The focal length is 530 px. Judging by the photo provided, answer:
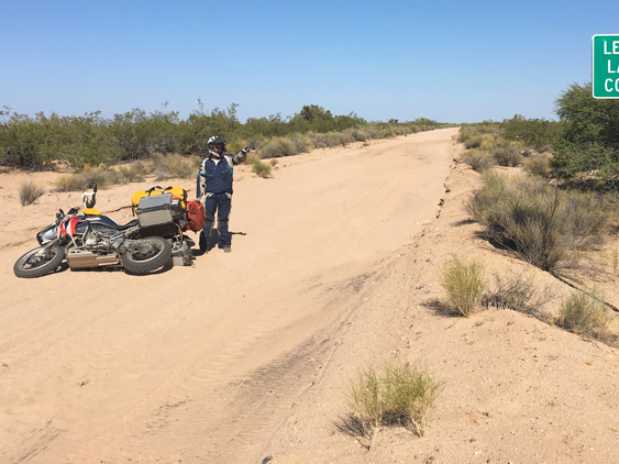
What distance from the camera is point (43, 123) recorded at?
24.2 metres

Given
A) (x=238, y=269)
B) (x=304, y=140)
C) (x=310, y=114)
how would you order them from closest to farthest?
(x=238, y=269) → (x=304, y=140) → (x=310, y=114)

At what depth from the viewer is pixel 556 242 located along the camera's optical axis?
302 inches

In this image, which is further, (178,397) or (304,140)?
(304,140)

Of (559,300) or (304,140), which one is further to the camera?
(304,140)

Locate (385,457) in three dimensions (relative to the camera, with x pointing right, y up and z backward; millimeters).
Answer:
(500, -1484, -3478)

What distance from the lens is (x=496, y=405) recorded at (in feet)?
12.8

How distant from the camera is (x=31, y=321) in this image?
6.57 metres

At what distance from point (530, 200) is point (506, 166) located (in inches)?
590

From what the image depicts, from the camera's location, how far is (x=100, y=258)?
8149 mm

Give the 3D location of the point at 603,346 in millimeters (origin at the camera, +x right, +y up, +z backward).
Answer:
(2734, -1070, -4834)

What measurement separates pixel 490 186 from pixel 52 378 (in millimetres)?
9401

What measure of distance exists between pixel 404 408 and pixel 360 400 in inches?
13.9

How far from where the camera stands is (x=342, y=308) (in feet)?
23.6

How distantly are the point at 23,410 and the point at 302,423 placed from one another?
8.24ft

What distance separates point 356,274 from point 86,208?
14.5ft

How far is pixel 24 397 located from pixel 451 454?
3850mm

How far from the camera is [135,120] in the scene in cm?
2640

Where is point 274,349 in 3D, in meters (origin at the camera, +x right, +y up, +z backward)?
(-0.39, -1.31, -5.96)

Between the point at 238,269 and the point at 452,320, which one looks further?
the point at 238,269

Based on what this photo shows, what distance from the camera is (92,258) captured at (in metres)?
8.10

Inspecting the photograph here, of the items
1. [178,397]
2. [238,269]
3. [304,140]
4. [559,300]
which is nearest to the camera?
[178,397]

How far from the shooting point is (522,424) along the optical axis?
11.8ft
